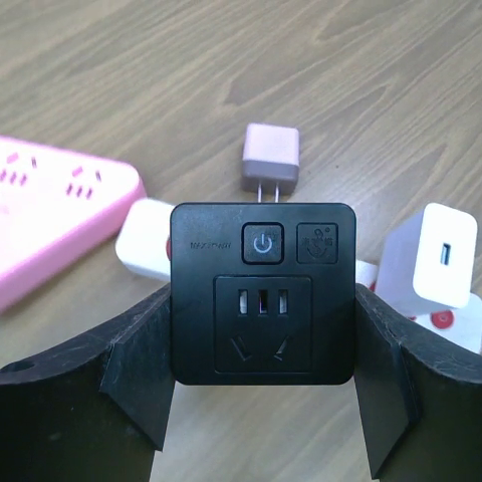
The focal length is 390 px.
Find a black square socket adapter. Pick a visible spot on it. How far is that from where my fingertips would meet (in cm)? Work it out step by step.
Where the fingertips would meet: pixel (266, 289), depth: about 14.9 cm
Black square socket adapter: pixel (262, 251), depth: about 12.4 cm
Forward = object depth - fingertip depth = 12.4 - 14.9 = -2.5 cm
Right of the fingertips: about 0.0 cm
Down from the fingertips: about -1.5 cm
Total distance = sqrt(forward^2 + right^2 + down^2) = sqrt((-2.5)^2 + 0.0^2 + (-1.5)^2) = 2.9 cm
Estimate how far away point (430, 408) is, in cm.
6.6
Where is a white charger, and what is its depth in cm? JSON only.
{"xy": [445, 257], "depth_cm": 20.8}
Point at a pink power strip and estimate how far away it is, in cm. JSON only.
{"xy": [28, 220], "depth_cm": 23.5}
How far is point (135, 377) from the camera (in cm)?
9.7
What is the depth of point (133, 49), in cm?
32.1
